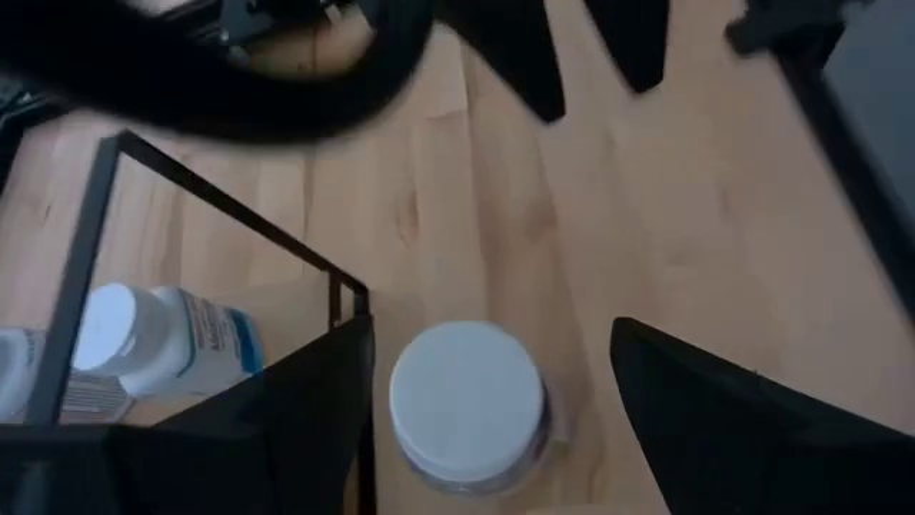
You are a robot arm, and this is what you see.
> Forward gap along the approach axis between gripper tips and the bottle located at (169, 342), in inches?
3.3
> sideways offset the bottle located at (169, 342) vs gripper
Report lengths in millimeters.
141 left
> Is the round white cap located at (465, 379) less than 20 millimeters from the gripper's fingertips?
Nope.
